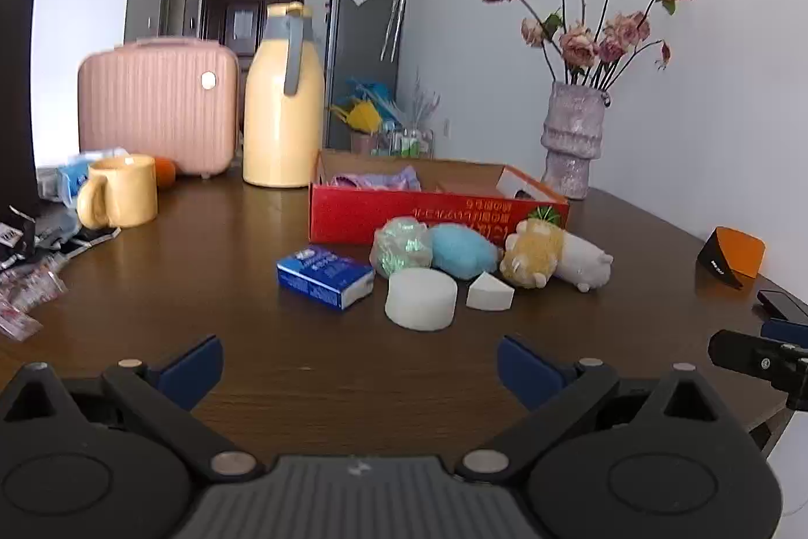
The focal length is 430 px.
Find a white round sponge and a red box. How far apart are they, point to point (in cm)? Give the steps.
White round sponge: at (423, 296), depth ≈ 34.3 cm
Red box: at (342, 212), depth ≈ 48.5 cm
Difference across the image ≈ 10.2 cm
Depth difference = 48.5 − 34.3 = 14.2 cm
Straight-line distance = √(difference across the image² + depth difference²) = √(10.2² + 14.2²) = 17.5 cm
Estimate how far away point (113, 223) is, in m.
0.485
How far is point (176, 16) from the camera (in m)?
3.577
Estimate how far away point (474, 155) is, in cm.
184.2
